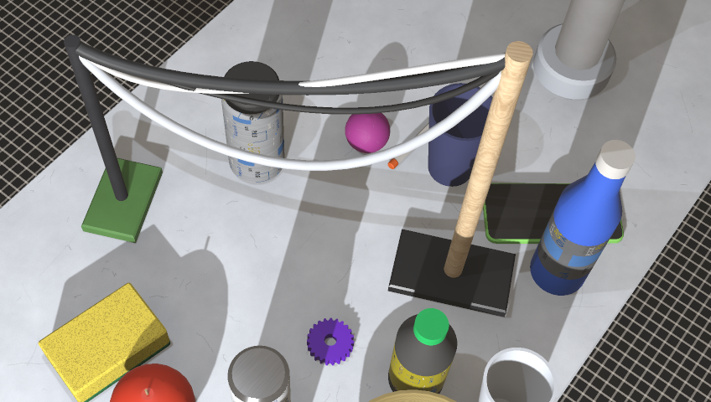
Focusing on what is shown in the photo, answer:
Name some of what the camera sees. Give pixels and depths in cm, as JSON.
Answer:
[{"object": "cup", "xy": [452, 150], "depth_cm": 101.9}, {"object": "bottle", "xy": [582, 223], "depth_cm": 91.2}]

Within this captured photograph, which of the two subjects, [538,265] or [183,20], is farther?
[183,20]

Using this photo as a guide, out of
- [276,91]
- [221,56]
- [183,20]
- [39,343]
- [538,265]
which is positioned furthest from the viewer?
[183,20]

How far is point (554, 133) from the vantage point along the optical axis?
113.8 centimetres

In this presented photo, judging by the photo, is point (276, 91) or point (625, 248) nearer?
point (276, 91)

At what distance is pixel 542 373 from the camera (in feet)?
2.932

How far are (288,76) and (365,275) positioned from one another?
0.271 m

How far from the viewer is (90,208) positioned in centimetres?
104.5

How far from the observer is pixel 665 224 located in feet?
3.561

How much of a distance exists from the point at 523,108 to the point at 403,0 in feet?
0.688

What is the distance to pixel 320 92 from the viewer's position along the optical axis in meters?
0.802

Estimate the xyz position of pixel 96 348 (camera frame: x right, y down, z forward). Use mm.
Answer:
(-249, 142, 947)

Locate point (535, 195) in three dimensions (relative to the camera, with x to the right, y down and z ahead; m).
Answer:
(0.198, -0.006, 1.087)

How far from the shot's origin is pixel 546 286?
3.381 ft

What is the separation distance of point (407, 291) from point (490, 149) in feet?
0.840

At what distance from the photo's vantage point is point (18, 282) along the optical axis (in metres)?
1.016

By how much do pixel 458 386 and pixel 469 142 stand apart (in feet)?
0.804

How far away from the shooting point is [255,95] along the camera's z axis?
3.166ft
